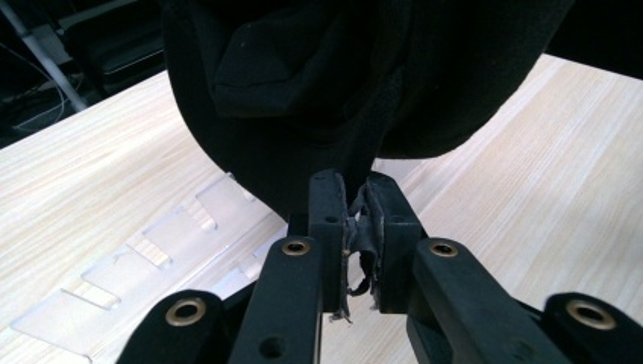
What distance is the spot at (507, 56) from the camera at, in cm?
9.1 centimeters
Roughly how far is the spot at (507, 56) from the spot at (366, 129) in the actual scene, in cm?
4.4 centimeters
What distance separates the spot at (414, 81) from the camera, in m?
0.101 meters
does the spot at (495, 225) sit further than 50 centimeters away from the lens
no
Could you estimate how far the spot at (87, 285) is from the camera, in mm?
259 millimeters
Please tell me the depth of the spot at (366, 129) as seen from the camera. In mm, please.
96 millimeters
